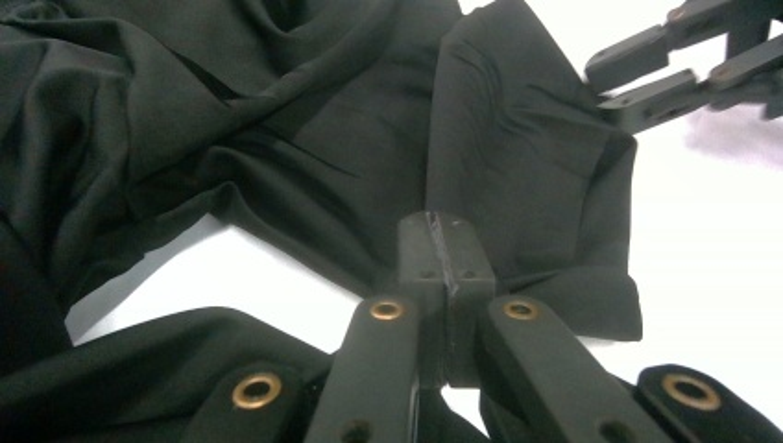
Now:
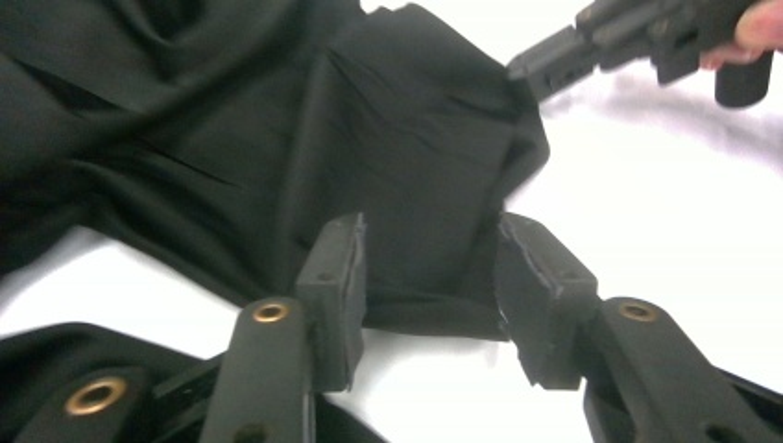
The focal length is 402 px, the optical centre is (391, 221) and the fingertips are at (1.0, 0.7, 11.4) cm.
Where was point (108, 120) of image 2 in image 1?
[246, 107]
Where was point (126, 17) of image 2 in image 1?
[244, 3]
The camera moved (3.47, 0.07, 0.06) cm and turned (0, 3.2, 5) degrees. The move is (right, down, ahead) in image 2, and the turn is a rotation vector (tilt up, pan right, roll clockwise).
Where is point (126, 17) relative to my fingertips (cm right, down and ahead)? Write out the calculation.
Same point in image 1: (244, 3)
Lens distortion: small
Without the rotation = (244, 3) rotated by (0, -3.2, -5) degrees = (199, 13)
Disparity in x = 199 - 126 = 73 px
Pixels from centre = 199 - 391 = -192 px
Depth = (focal length * move right - pixels from centre * move ahead) / disparity = (402 * 3.47 - (-192) * 0.06) / 73 = (1394.94 - (-11.52)) / 73 = 1406.46 / 73 = 19.3 cm
Right of the camera ~ -12.9 cm
Down from the camera ~ -10.0 cm
From the fingertips = (right, down, depth) - fingertips = (-12.9, -10.0, 19.3) - (1.0, 0.7, 11.4) = (-13.9, -10.7, 7.9) cm
Between the fingers? no
